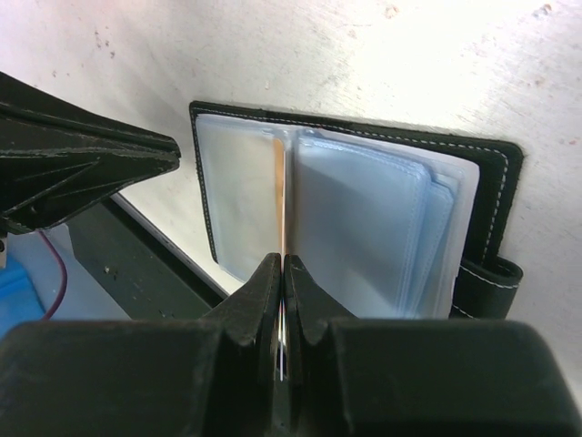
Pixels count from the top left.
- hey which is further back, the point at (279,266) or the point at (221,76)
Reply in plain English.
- I think the point at (221,76).
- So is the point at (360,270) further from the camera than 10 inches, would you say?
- No.
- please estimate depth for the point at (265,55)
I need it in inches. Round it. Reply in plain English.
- Its depth is about 6 inches.
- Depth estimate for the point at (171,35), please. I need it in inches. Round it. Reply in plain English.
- It's roughly 7 inches from the lens.
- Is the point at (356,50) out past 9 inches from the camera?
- No.
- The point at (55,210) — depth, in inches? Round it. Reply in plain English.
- Approximately 7 inches.
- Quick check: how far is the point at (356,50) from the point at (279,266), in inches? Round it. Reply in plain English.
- Around 3 inches.
